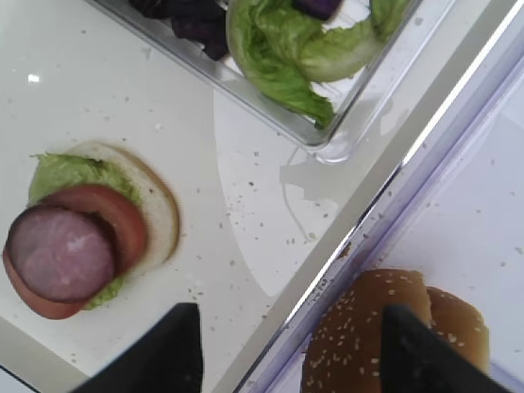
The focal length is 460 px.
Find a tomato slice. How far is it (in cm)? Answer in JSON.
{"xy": [92, 198], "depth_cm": 25.3}
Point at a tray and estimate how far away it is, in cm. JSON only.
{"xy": [360, 96], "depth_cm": 20.2}
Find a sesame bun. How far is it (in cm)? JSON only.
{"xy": [458, 323], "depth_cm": 20.4}
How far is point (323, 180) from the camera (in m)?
0.263
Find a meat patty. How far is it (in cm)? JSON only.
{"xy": [59, 250], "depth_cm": 25.1}
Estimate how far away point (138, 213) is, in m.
0.264
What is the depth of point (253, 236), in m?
0.276
